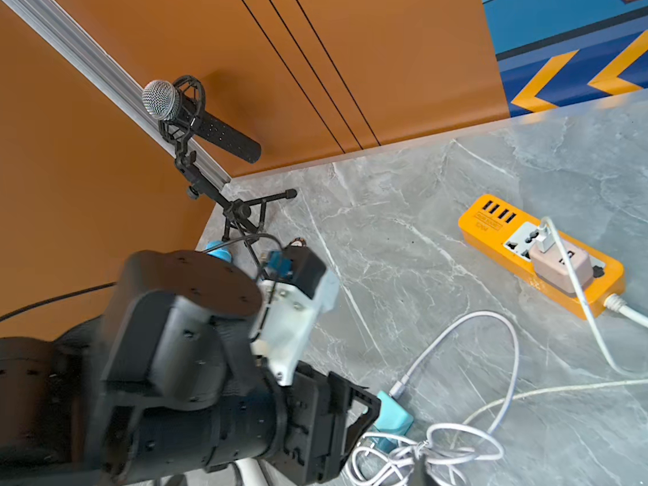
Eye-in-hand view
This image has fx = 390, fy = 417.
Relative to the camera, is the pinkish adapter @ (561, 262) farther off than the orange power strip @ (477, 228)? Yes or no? No.
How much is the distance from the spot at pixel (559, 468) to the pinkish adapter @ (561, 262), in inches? Roughly 6.3 inches.
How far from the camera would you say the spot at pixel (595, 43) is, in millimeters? Roughly 468 millimeters.
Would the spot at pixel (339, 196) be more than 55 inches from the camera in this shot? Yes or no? No.
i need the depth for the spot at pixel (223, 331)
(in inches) Roughly 7.0 inches.
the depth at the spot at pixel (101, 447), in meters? Roughly 0.170 meters.
